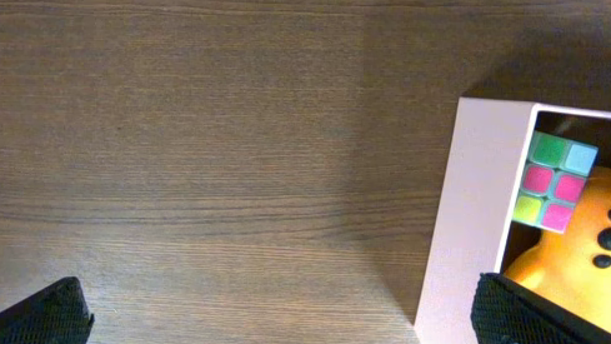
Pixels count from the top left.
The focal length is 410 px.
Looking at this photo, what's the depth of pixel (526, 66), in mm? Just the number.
295
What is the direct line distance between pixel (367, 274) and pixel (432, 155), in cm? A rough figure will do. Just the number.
11
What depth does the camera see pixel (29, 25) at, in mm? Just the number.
292
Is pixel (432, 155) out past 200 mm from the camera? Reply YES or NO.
YES.
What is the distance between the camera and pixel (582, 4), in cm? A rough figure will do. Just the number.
29
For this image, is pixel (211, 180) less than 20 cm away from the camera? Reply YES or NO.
NO.
